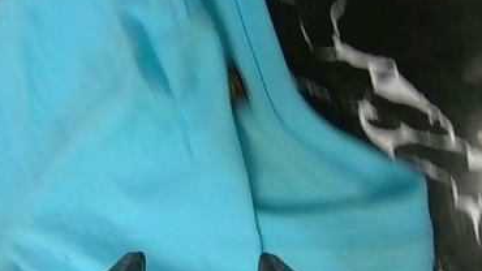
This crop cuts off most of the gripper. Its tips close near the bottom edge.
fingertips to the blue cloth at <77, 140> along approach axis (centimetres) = 10.0
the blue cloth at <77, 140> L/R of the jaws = left
